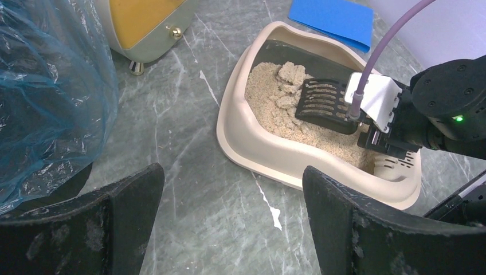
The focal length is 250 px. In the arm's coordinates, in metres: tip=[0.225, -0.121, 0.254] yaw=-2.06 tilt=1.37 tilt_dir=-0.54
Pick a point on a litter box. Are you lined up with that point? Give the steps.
Litter box: pixel (269, 155)
Going straight down, the gripper lands at: (195, 226)
Offset right in the picture ≈ 0.091 m
Offset up in the picture ≈ 0.091 m
Picture right, in the arm's axes = (cos(yaw), sin(yaw)) = (cos(-2.06), sin(-2.06)) = (-0.470, -0.883)
Picture up, in the arm's axes = (-sin(yaw), cos(yaw)) = (0.883, -0.470)
Move = offset right * picture right + offset up * picture up = 0.091 * (-0.470, -0.883) + 0.091 * (0.883, -0.470) = (0.038, -0.123) m
New position = tip + move = (0.225, -0.121) + (0.038, -0.123) = (0.263, -0.244) m
Length of the move = sqrt(0.038^2 + (-0.123)^2) = 0.129 m
Lined up (within 0.02 m)? 0.129 >= 0.02, so no
